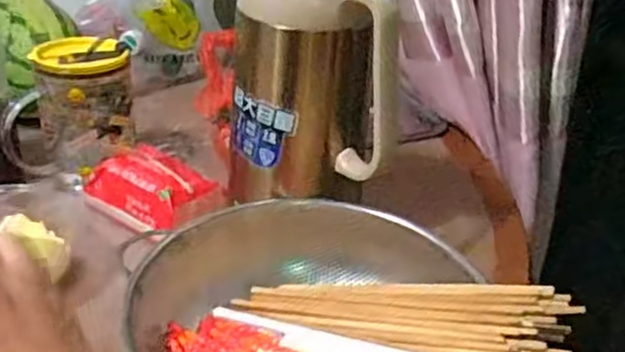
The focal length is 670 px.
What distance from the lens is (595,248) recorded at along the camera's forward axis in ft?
2.898

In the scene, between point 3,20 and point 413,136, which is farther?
point 413,136

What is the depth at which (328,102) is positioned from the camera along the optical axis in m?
0.600

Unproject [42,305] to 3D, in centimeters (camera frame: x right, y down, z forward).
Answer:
(-8.3, 4.0, 20.4)

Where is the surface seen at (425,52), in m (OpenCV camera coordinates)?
(0.154, -0.169, 0.912)

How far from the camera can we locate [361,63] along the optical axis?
589 millimetres

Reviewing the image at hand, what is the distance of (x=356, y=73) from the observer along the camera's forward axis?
1.947 ft

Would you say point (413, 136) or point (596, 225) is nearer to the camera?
point (596, 225)

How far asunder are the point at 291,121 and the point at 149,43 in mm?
450

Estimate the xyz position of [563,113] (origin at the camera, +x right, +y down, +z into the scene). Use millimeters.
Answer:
(300, -75, 795)

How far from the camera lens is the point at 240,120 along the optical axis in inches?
23.94

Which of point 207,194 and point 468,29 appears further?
point 468,29

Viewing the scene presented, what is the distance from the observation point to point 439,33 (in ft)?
2.843

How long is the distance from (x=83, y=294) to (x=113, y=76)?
234mm

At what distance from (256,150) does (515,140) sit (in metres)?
0.332

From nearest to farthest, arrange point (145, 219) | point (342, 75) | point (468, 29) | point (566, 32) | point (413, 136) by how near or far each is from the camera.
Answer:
point (342, 75) → point (145, 219) → point (566, 32) → point (468, 29) → point (413, 136)

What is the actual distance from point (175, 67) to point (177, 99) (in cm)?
4.9

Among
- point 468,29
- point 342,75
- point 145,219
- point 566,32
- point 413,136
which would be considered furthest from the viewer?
point 413,136

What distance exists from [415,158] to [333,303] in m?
0.442

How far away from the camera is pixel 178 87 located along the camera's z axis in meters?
1.015

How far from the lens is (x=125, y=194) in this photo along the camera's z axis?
2.217 ft

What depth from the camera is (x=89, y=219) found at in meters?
0.686

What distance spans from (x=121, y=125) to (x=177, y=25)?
1.051 ft
